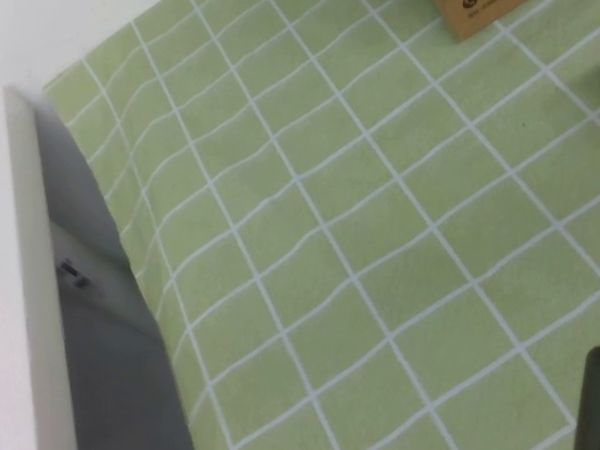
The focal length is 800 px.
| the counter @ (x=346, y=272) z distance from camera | 43.0 centimetres. |
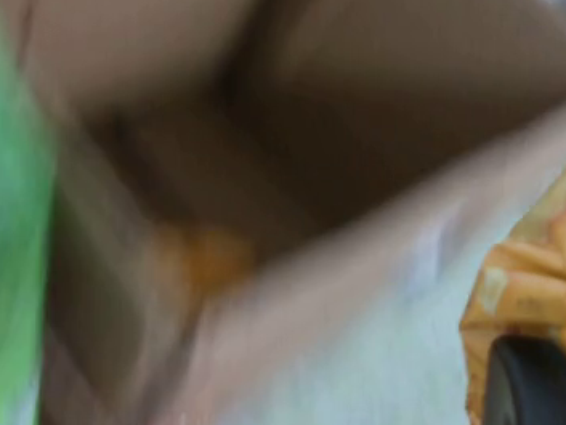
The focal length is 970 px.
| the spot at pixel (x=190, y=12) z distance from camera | 52.7 centimetres. |
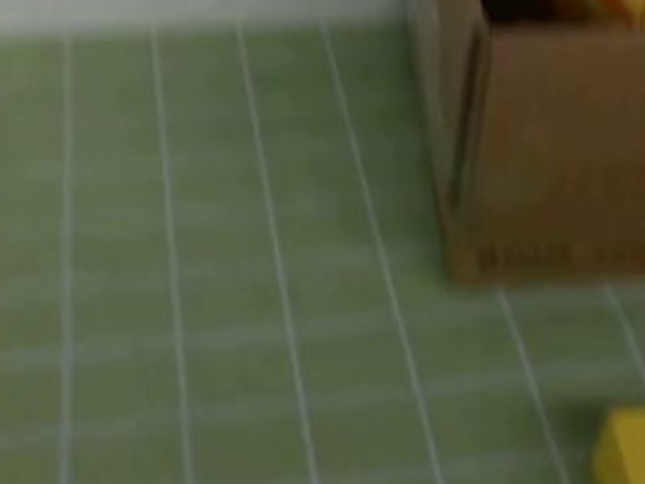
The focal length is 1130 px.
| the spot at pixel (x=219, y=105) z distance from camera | 61.9 centimetres. |
